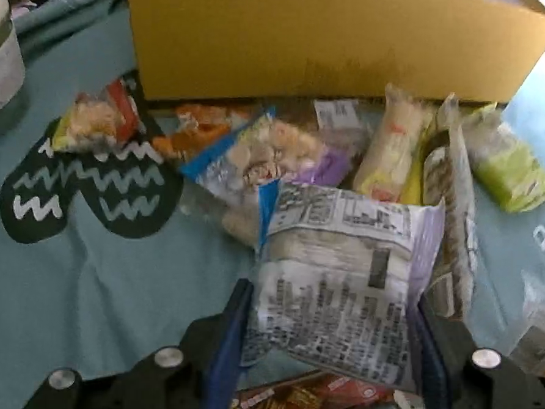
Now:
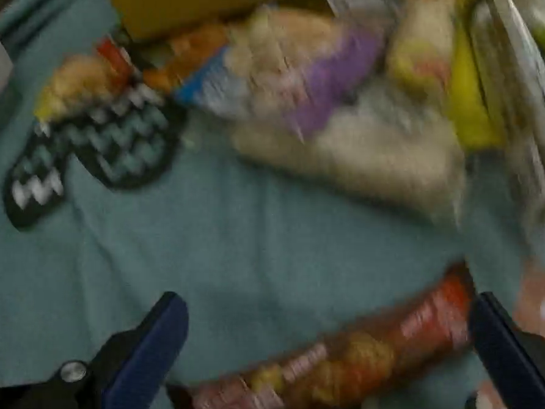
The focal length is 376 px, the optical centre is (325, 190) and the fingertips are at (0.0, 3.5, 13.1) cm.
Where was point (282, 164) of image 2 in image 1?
[257, 247]
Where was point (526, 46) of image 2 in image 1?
[464, 186]
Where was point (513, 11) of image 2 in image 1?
[462, 155]
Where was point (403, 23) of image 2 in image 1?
[372, 152]
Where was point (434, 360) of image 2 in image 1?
out of view
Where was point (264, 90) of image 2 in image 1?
[254, 187]
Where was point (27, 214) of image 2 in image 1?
[22, 226]
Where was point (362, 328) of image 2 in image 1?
[301, 381]
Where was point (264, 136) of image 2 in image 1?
[248, 223]
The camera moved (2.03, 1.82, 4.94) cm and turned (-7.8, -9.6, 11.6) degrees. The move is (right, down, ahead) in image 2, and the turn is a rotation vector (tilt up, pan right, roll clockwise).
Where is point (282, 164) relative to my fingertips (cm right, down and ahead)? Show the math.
Match in image 1: (257, 247)
Lens distortion: small
Without the rotation = (257, 247) rotated by (7.8, 9.6, -11.6) degrees = (328, 201)
Shift in x = 328 - 282 = 46 px
Pixels from centre = 328 - 325 = 3 px
Depth = (focal length * move right - pixels from centre * move ahead) / shift = (376 * 2.03 - 3 * 4.94) / 46 = (763.28 - 14.82) / 46 = 748.46 / 46 = 16.3 cm
Right of the camera = (x - centre x) * depth / focal length = (282 - 325) * 16.3 / 376 = -1.9 cm
Down from the camera = (y - centre y) * depth / focal length = (164 - 190) * 16.3 / 376 = -1.1 cm
From the fingertips = (right, down, depth) - fingertips = (-1.9, -1.1, 16.3) - (0.0, 3.5, 13.1) = (-1.9, -4.6, 3.2) cm
Would the fingertips close on that exact spot? no
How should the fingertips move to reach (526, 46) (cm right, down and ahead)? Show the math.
Match in image 1: (464, 186)
Lens distortion: too large to triangulate
Depth by eye ~ 14.1 cm
Right of the camera ~ 9.0 cm
Down from the camera ~ -6.4 cm
From the fingertips = (right, down, depth) - fingertips = (9.0, -6.4, 14.1) - (0.0, 3.5, 13.1) = (9.0, -9.9, 1.0) cm
Would the fingertips close on that exact spot? no
